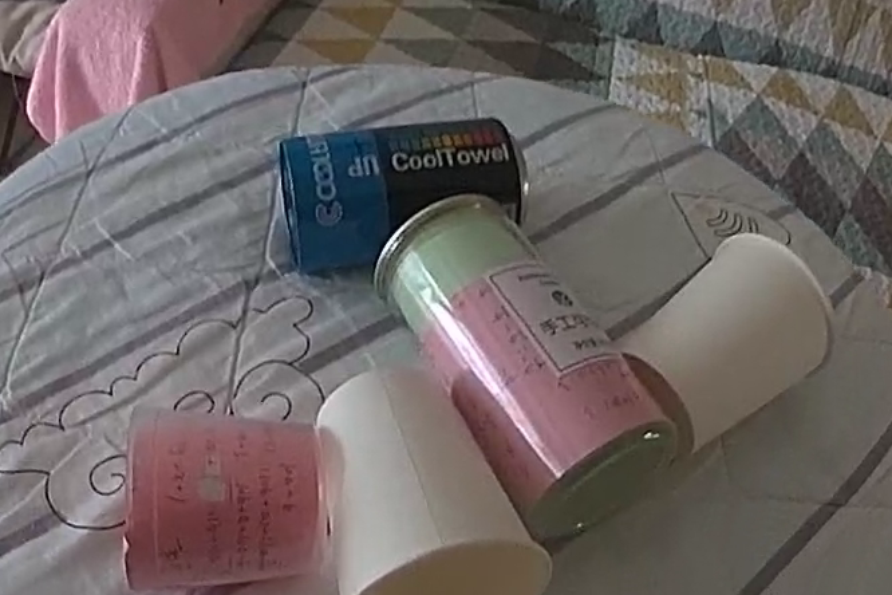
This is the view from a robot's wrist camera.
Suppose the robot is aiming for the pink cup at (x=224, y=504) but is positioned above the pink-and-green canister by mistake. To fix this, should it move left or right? left
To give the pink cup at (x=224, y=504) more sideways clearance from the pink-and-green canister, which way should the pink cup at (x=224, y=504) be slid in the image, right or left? left
